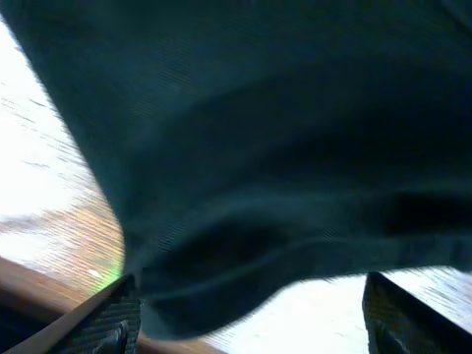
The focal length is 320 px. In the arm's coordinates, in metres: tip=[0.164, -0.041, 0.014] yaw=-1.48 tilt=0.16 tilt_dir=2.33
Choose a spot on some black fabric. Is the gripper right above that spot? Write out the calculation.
Black fabric: pixel (322, 139)
Where the gripper would land: (259, 234)
Gap right in the picture ~ 0.018 m
Gap up in the picture ~ 0.039 m
Picture right, in the arm's axes = (cos(yaw), sin(yaw)) = (cos(-1.48), sin(-1.48)) = (0.091, -0.996)
Picture up, in the arm's axes = (-sin(yaw), cos(yaw)) = (0.996, 0.091)
Move = gap right * picture right + gap up * picture up = 0.018 * (0.091, -0.996) + 0.039 * (0.996, 0.091) = (0.040, -0.014) m
Goal = tip + move = (0.164, -0.041) + (0.040, -0.014) = (0.204, -0.055) m
Distance to move = sqrt(0.040**2 + (-0.014)**2) = 0.042 m
Lined up (within 0.02 m)? 0.042 >= 0.02, so no
